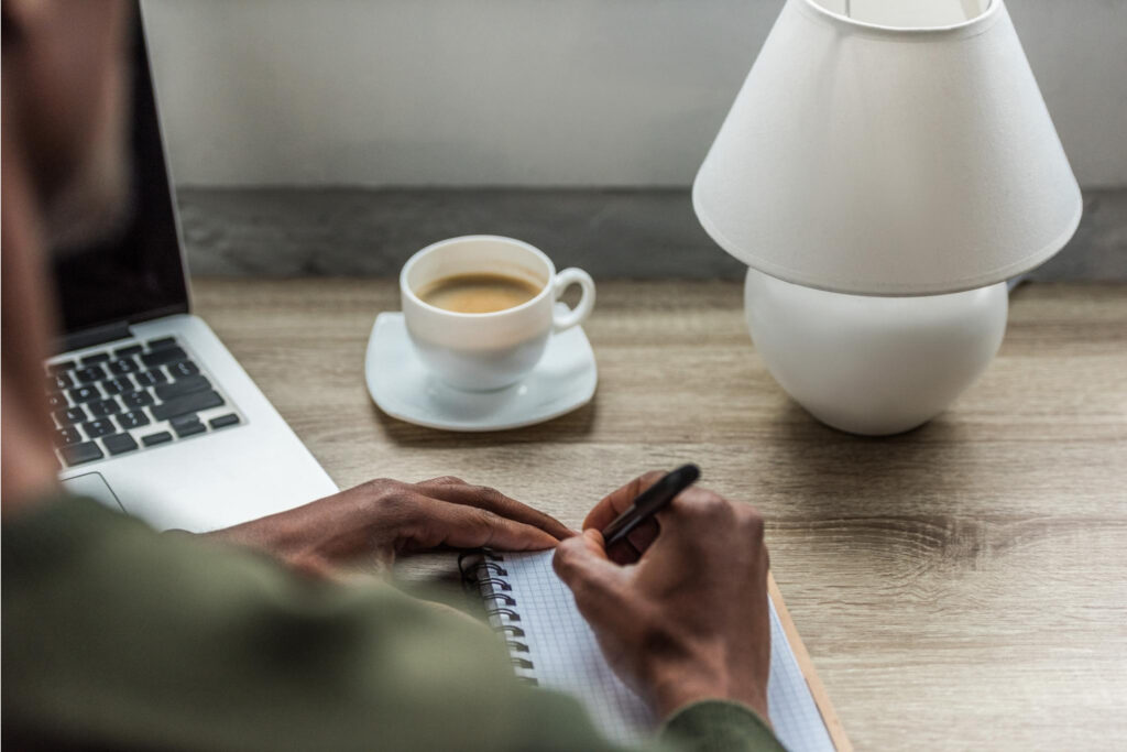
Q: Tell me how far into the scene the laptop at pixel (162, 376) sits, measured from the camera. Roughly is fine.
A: 110 centimetres
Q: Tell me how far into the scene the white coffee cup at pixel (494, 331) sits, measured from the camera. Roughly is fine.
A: 108 centimetres
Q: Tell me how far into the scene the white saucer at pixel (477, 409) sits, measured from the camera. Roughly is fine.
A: 111 centimetres
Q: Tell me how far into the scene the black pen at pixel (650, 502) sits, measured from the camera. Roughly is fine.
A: 91 centimetres
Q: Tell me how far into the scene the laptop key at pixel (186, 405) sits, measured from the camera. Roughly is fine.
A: 108 centimetres
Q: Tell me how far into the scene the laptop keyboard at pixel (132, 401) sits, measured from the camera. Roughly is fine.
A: 108 centimetres
